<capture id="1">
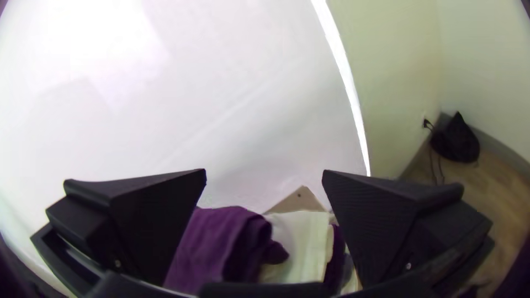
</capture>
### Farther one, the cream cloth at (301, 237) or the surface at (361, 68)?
the surface at (361, 68)

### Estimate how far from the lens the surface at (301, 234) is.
about 7.6in

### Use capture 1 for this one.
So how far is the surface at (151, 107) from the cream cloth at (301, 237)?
about 12.8in

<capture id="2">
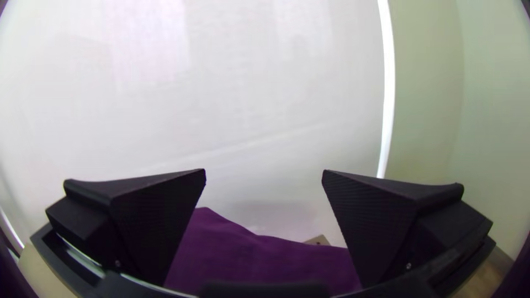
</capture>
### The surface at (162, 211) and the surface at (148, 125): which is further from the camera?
the surface at (148, 125)

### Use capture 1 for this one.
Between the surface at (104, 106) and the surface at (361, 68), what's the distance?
about 23.5in

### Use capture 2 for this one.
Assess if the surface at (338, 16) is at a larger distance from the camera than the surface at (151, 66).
yes

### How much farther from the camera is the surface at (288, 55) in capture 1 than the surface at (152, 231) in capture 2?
12.3in

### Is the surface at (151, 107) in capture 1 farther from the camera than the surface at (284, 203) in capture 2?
no

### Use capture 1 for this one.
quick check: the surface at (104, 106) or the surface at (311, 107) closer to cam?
the surface at (104, 106)

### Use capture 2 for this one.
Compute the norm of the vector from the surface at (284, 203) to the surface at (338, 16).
about 16.2in

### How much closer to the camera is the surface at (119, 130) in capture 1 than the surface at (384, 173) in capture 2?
7.4in

